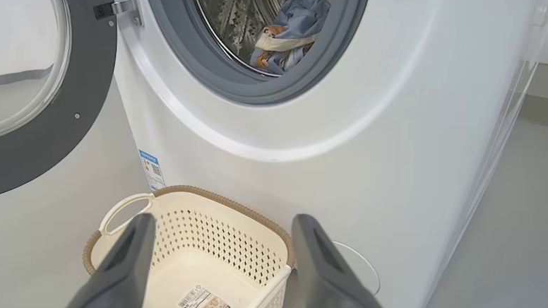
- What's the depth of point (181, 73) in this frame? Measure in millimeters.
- Roughly 513 mm from the viewpoint.
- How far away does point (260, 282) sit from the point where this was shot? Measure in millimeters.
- About 542 mm.
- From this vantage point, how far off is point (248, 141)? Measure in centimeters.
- Depth: 50.1 cm.
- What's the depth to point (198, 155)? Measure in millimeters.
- About 563 mm.
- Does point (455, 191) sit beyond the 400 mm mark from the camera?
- No
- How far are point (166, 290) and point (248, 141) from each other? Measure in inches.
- Close to 10.9 in.
